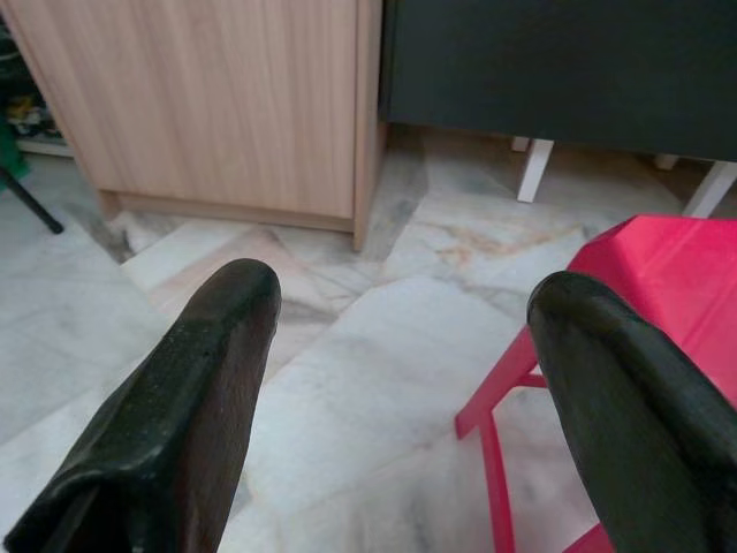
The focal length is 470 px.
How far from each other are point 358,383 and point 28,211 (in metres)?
0.82

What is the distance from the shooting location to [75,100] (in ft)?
2.62

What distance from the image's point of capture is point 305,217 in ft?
3.09

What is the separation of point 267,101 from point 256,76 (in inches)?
1.68

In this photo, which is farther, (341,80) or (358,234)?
(358,234)

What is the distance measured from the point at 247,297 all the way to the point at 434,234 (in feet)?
3.14

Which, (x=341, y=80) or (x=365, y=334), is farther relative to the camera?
(x=365, y=334)

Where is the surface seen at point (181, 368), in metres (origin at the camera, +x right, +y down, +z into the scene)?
(-0.026, 0.012, 0.063)

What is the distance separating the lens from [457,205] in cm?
109.7

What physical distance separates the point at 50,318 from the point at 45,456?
0.26 meters

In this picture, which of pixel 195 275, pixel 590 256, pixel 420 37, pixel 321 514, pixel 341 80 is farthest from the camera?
pixel 195 275

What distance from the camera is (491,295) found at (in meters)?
0.91

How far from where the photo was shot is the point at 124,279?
34.75 inches

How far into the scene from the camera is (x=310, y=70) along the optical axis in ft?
2.33

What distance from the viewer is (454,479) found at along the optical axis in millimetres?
659

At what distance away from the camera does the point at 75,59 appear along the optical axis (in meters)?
0.74

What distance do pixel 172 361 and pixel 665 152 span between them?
1051 millimetres

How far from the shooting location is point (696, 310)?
31.9 centimetres

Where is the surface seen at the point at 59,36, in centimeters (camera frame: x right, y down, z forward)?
(-48.7, -37.2, 72.0)

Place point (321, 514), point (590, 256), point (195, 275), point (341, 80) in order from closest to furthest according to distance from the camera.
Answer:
1. point (590, 256)
2. point (321, 514)
3. point (341, 80)
4. point (195, 275)

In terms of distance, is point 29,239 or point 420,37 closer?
point 420,37

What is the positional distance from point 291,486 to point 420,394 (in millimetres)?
240

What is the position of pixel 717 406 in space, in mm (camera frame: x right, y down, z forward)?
(45, 17, 61)
